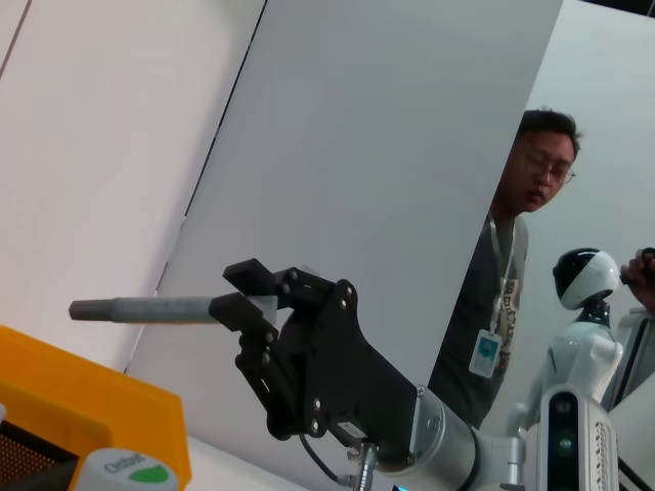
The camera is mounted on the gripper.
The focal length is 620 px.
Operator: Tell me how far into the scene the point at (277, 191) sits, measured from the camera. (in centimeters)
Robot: 90.3 cm from the camera.
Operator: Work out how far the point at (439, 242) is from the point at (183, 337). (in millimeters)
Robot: Approximately 387 mm.
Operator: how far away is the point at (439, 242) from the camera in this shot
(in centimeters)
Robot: 86.2 cm from the camera.
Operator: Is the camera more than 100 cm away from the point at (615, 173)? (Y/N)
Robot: Y
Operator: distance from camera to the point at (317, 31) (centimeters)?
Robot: It's about 92.3 cm away.
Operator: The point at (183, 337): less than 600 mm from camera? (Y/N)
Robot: N
